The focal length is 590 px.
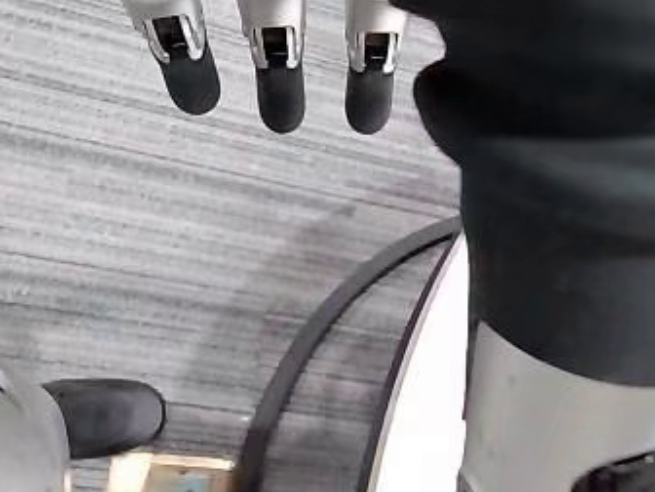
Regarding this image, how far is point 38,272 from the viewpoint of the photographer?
56.5cm

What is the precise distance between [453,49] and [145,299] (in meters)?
0.559

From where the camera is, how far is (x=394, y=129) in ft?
2.326

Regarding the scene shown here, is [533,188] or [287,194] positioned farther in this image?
[287,194]

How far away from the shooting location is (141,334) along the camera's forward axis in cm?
57.2

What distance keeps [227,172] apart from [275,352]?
19.9 centimetres

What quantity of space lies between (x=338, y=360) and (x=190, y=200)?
0.227 metres

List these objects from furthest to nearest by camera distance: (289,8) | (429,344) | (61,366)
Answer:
(61,366)
(429,344)
(289,8)

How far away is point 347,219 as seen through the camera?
661mm

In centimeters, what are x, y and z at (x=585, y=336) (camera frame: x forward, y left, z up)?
(6.5, -2.9, -1.0)

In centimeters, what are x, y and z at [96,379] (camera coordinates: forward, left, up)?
(53.8, 21.0, -12.2)

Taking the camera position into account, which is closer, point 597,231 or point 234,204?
point 597,231

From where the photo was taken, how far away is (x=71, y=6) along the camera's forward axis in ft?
2.124

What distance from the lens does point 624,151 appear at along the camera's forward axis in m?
0.054

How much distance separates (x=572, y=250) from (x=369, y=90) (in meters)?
0.141

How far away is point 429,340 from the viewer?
254mm

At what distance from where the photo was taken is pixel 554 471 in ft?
0.249

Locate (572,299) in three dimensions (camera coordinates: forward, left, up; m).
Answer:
(0.064, -0.027, -0.006)

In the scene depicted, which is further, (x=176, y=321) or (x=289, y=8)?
(x=176, y=321)

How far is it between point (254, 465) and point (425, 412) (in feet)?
1.190

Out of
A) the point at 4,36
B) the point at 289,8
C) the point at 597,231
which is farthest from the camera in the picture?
the point at 4,36

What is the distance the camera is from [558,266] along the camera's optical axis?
0.206ft

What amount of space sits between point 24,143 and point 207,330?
0.850 ft
